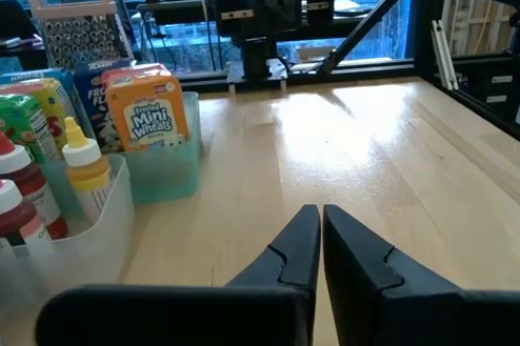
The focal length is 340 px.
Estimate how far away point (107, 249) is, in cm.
26.7
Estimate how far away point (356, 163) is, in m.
0.434
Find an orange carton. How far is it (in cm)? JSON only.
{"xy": [143, 95], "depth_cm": 36.3}
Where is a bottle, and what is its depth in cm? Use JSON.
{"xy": [13, 166], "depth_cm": 28.6}
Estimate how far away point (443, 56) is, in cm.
67.1
